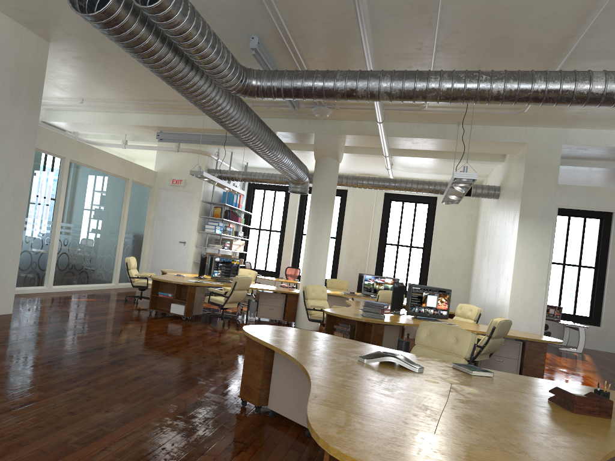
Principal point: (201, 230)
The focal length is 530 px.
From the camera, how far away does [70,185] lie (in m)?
12.3

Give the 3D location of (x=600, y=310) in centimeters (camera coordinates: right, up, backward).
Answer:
(1133, -227, -1510)

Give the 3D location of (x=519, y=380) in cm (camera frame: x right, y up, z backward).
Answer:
(260, -122, -435)

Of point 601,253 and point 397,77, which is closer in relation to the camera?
point 397,77

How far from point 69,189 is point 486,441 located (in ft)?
35.6

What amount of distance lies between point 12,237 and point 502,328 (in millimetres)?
7404

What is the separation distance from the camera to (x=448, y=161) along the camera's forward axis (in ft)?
42.5

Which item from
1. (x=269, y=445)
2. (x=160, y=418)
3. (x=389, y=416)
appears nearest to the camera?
(x=389, y=416)

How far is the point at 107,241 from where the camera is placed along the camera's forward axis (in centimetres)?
1408

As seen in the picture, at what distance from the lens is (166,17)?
15.0ft

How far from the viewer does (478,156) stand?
1251 centimetres

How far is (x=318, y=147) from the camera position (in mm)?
11325

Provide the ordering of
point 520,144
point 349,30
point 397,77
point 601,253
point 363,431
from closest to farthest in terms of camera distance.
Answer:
1. point 363,431
2. point 397,77
3. point 349,30
4. point 520,144
5. point 601,253

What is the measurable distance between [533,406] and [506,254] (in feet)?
26.9

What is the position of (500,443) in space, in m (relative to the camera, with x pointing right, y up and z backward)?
(1.44, -1.02, -2.55)

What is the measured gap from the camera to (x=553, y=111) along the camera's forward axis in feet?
29.0

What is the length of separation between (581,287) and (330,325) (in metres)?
20.2

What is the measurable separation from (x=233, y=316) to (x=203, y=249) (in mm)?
4548

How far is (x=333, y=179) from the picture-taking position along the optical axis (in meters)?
11.4

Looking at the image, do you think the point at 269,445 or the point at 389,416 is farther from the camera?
the point at 269,445

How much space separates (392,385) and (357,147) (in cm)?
1078

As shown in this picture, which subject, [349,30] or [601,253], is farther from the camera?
[601,253]

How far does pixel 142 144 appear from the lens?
17178 millimetres
